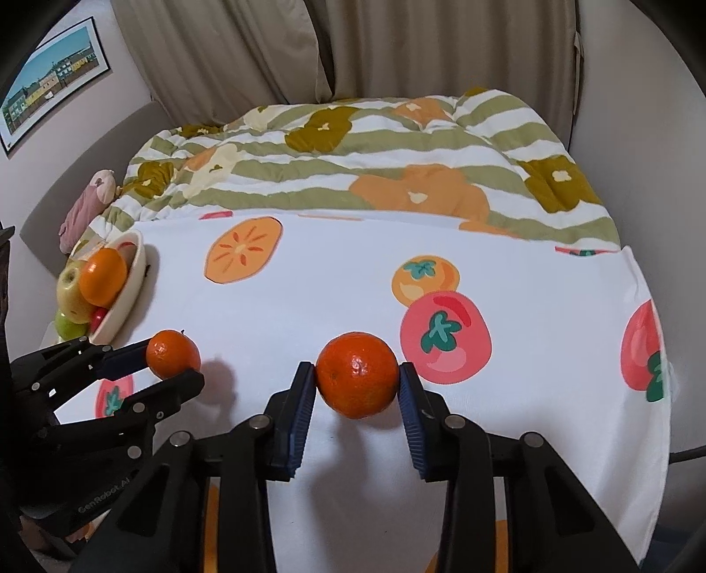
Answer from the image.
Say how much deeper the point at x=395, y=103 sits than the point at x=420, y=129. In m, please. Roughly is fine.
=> around 0.18 m
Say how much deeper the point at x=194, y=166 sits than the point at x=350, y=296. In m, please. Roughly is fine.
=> around 0.63 m
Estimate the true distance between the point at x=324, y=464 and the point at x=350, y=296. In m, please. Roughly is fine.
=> around 0.11 m
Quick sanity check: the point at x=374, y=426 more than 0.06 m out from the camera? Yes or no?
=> yes
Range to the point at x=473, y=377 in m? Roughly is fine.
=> around 0.14 m
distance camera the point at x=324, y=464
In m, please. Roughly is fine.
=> around 0.13 m
